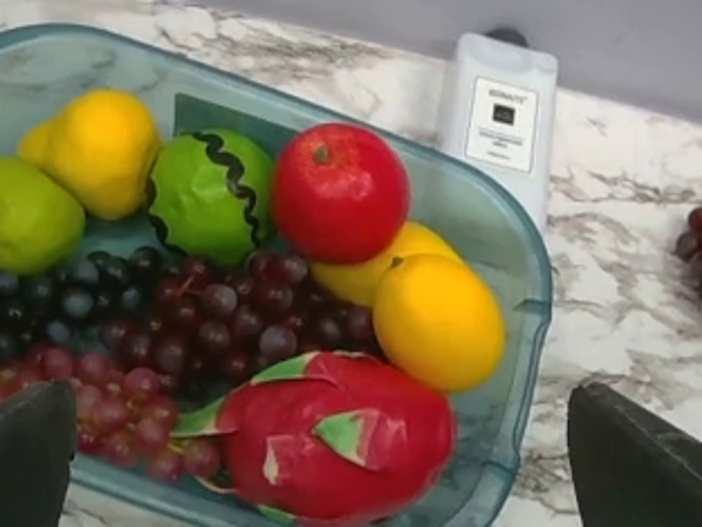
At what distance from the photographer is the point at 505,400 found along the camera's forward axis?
1.516ft

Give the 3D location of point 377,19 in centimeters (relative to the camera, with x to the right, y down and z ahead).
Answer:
(2.0, -18.2, 66.1)

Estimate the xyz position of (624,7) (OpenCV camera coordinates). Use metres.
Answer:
(0.193, -0.180, 0.622)

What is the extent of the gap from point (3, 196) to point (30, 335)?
7.7 cm

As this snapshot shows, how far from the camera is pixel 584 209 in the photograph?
634 mm

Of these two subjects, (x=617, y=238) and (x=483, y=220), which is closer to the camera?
(x=483, y=220)

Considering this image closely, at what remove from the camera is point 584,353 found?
22.69 inches

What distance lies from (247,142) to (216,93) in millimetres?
36

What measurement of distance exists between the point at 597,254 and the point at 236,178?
0.885 feet

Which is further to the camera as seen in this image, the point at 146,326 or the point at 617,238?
the point at 617,238

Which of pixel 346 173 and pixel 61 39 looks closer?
pixel 346 173

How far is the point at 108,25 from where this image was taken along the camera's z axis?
2.087ft

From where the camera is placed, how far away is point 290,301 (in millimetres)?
497

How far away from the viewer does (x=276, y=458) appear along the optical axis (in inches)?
16.49

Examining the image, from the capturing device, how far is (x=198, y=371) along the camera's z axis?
1.579ft

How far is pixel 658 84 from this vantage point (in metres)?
0.677

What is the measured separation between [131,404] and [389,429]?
134mm

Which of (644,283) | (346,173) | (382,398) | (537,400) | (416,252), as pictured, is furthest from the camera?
(644,283)

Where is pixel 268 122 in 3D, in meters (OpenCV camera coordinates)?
(-0.049, -0.083, 0.524)

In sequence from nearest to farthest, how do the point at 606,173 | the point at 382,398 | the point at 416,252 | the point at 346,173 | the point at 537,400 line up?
the point at 382,398 < the point at 346,173 < the point at 416,252 < the point at 537,400 < the point at 606,173

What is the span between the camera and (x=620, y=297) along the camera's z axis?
604mm

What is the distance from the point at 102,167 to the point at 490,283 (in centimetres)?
23.3

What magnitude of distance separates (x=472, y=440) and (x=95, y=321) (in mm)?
218
